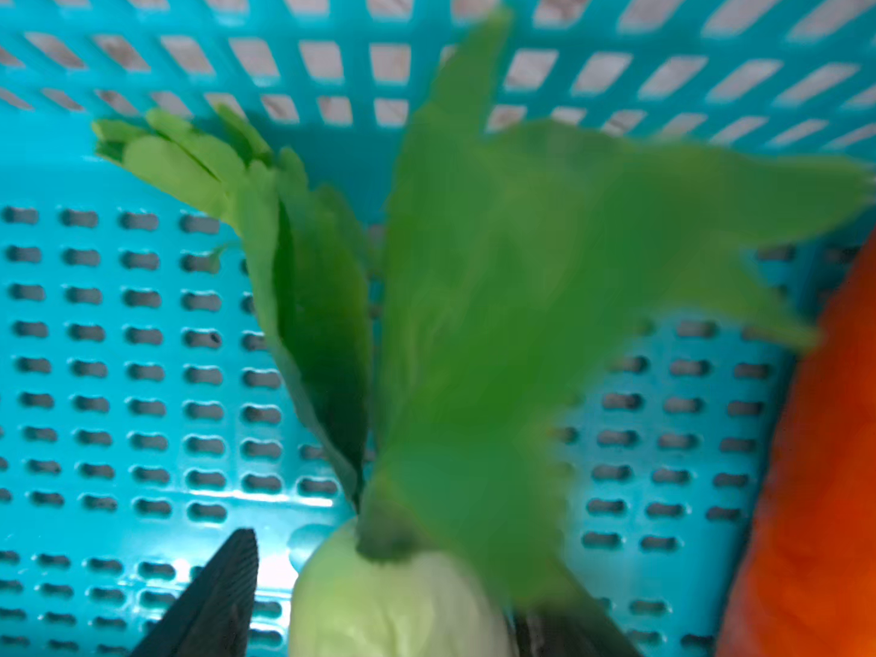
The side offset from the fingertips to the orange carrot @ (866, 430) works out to 0.099 metres right.
